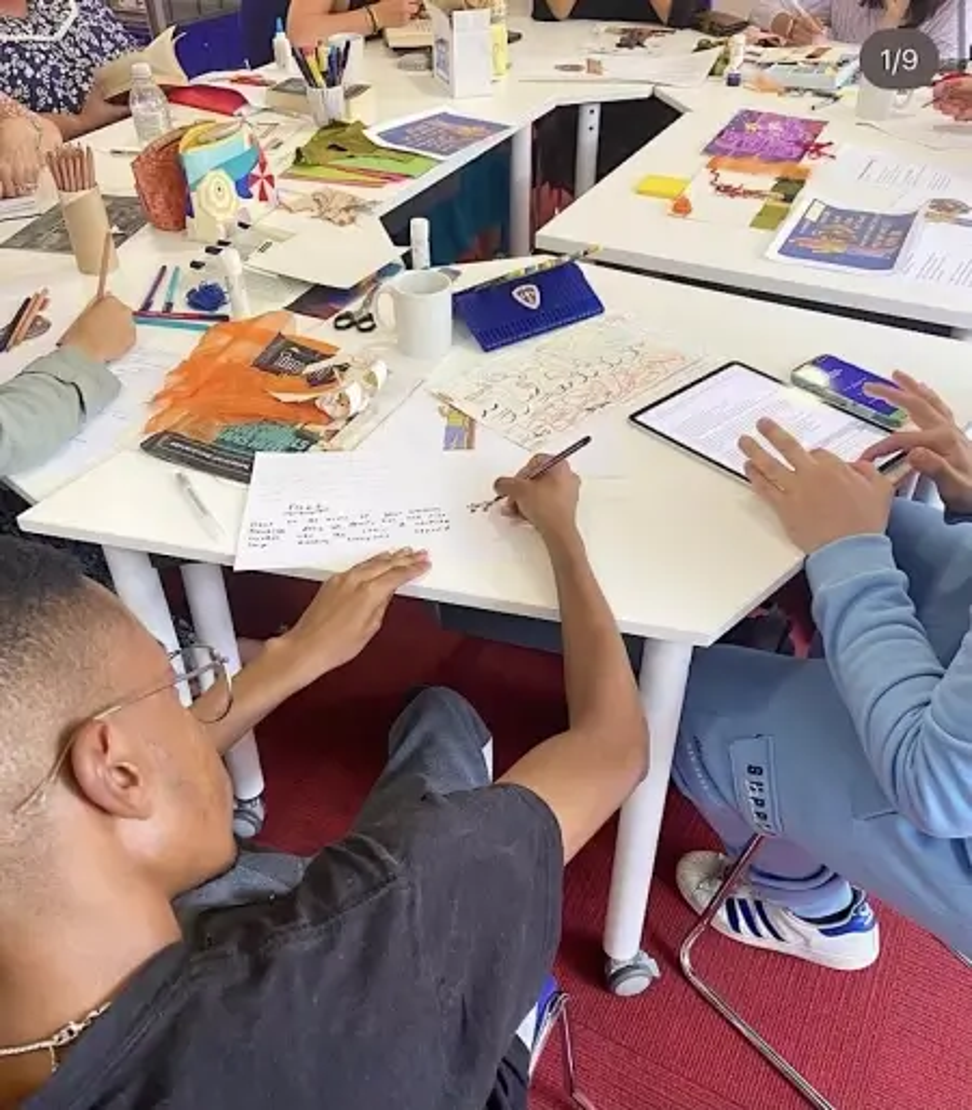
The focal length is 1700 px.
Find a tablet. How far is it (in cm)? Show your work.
Location: (739, 413)
Edges: (631, 413), (886, 430)
Apparent size = sqrt((886 - 631)^2 + (430 - 413)^2) = 256 px
Actual size ≈ 27.3 cm
Depth = focal length * actual size / apparent size = 1700 * 27.3 / 256 = 181.3 cm
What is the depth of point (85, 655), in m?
1.280
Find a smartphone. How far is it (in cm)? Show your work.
Location: (847, 389)
Edges: (802, 366), (906, 422)
Apparent size = sqrt((906 - 802)^2 + (422 - 366)^2) = 118 px
Actual size ≈ 12.9 cm
Depth = focal length * actual size / apparent size = 1700 * 12.9 / 118 = 185.8 cm
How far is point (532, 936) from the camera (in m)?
1.331
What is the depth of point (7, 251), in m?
2.189
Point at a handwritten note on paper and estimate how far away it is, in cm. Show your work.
Location: (361, 510)
Edges: (245, 517), (497, 515)
Apparent size = sqrt((497 - 245)^2 + (517 - 515)^2) = 252 px
Actual size ≈ 25.4 cm
Depth = focal length * actual size / apparent size = 1700 * 25.4 / 252 = 171.3 cm
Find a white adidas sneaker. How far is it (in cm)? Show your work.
Location: (780, 921)
Edges: (677, 877), (875, 955)
Apparent size = sqrt((875 - 677)^2 + (955 - 877)^2) = 213 px
Actual size ≈ 25.0 cm
Depth = focal length * actual size / apparent size = 1700 * 25.0 / 213 = 199.5 cm
